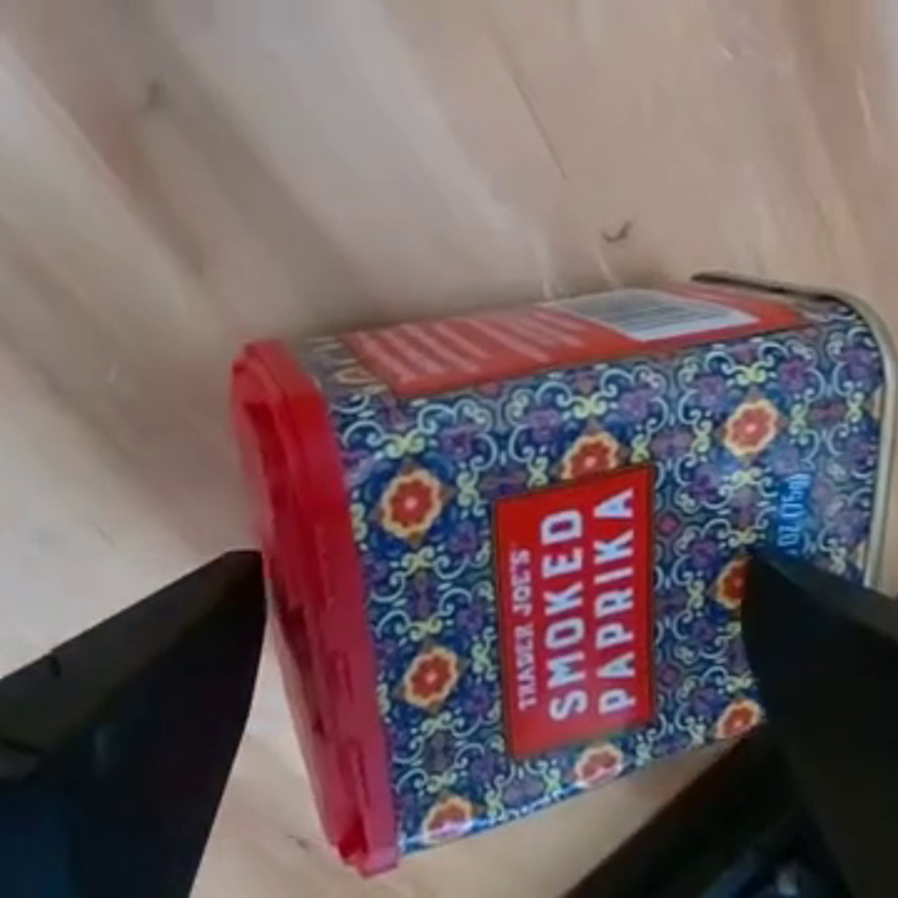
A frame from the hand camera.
distance gripper fingertips→the red patterned smoked paprika tin at (579, 562)? Roughly is fine. Spell it out.
sixteen millimetres
